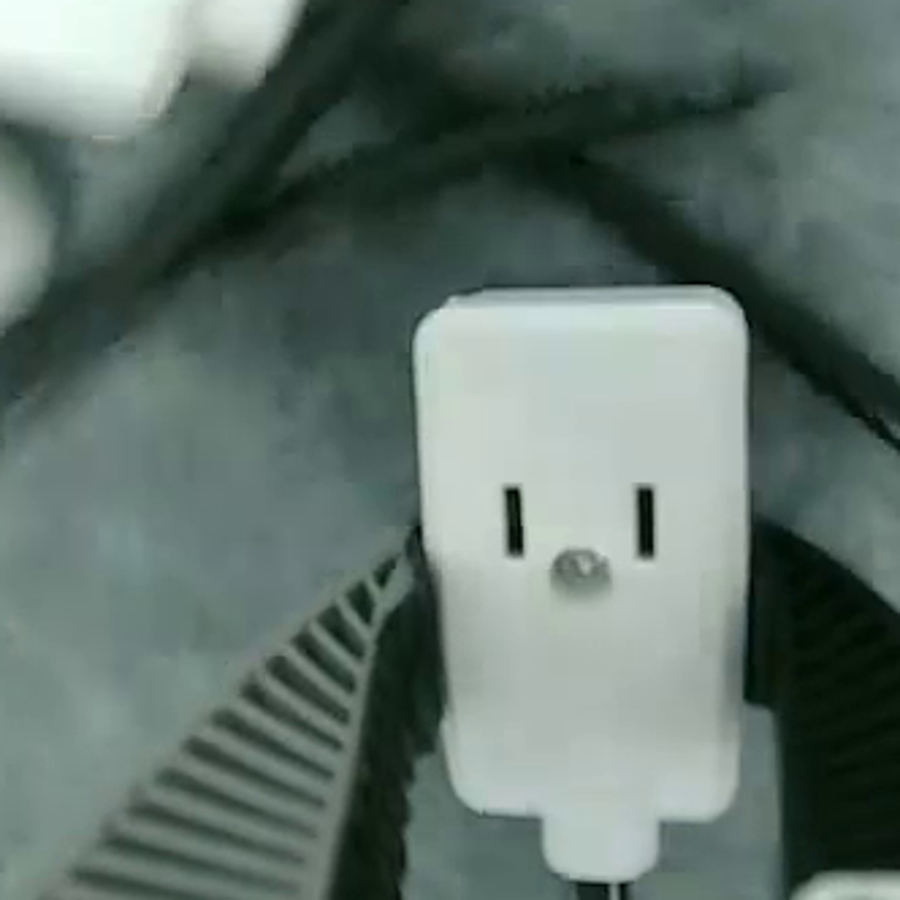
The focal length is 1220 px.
Could you tell me the width of the white connector block near [586, 502]?
I'd put it at 2.8 centimeters.
Could you estimate how far the white connector block near [586, 502] is from the camera?
Depth: 11.0 centimeters.
how long is the white connector block near [586, 502] actually, not in the image
Probably 5.7 centimeters.
